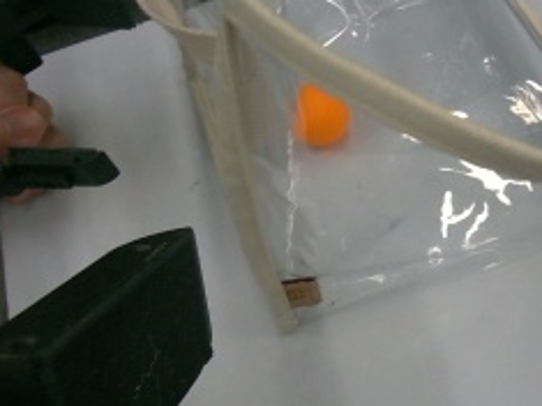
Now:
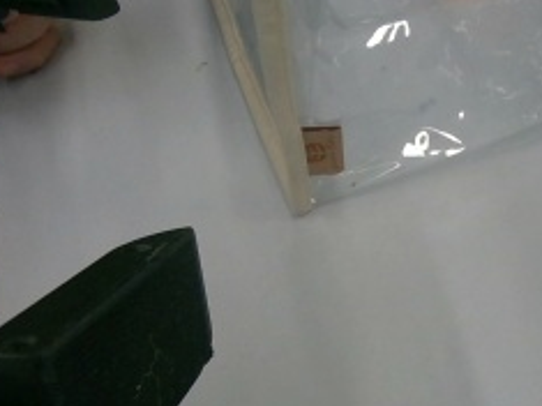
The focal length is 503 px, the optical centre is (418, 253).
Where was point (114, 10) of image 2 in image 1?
[114, 175]
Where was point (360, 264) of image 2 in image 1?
[340, 379]
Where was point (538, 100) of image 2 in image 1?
[499, 217]
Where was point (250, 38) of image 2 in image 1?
[237, 157]
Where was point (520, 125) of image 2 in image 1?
[482, 243]
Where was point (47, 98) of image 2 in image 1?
[55, 217]
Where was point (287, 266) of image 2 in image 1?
[276, 382]
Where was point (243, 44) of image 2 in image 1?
[231, 165]
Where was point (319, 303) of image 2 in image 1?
out of view
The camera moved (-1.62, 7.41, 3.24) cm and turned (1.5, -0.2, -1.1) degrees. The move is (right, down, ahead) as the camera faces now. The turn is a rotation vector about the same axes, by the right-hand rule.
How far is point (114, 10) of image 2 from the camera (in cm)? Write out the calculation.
In image 1: (114, 175)
Lens distortion: small
Corrected for the turn = (114, 175) rotated by (-1.5, 0.2, 1.1) degrees = (119, 183)
Disparity in y = 183 - 10 = 173 px
Pixels from centre = 183 - 253 = -70 px
Depth = (focal length · move down - pixels from centre · move ahead) / disparity = (503 · 7.41 - (-70) · 3.24) / 173 = (3727.23 - (-226.8)) / 173 = 3954.03 / 173 = 22.9 cm
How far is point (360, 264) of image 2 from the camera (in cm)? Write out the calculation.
In image 1: (340, 379)
Lens distortion: small
Corrected for the turn = (340, 379) rotated by (-1.5, 0.2, 1.1) degrees = (339, 391)
Disparity in y = 391 - 264 = 127 px
Pixels from centre = 391 - 253 = 138 px
Depth = (focal length · move down - pixels from centre · move ahead) / disparity = (503 · 7.41 - 138 · 3.24) / 127 = (3727.23 - 447.12) / 127 = 3280.11 / 127 = 25.8 cm
